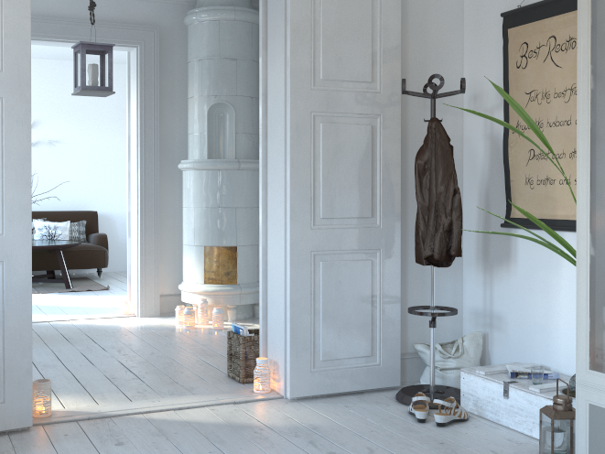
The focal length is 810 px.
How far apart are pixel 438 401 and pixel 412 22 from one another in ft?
6.79

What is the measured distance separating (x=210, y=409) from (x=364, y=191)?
1.37 meters

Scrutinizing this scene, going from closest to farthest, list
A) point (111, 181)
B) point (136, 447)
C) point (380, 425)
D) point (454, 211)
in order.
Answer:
point (136, 447) < point (380, 425) < point (454, 211) < point (111, 181)

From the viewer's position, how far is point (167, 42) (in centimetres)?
699

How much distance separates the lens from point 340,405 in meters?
4.13

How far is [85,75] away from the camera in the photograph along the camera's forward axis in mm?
5046

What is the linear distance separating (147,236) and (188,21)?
186 cm

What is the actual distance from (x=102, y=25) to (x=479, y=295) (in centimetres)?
396

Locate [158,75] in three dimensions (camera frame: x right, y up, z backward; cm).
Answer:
(-124, 131, -691)

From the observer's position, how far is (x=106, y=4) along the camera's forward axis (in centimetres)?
675

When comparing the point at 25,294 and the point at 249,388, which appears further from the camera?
the point at 249,388

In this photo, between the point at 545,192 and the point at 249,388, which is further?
the point at 249,388

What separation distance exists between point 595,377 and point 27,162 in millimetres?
2472

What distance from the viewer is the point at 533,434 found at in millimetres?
3623

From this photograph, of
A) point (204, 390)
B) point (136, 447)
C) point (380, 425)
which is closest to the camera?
point (136, 447)

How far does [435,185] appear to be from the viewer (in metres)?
4.10

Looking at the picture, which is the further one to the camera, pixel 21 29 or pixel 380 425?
pixel 380 425

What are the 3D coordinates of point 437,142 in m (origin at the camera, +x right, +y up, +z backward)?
(0.67, 0.43, -4.09)

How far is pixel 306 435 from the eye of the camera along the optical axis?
362 centimetres

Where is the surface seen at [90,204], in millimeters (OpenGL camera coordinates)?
(-2826, 298, -10675)

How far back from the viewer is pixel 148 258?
6940 millimetres

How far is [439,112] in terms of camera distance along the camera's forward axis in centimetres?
461

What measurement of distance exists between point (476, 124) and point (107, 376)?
2.56m
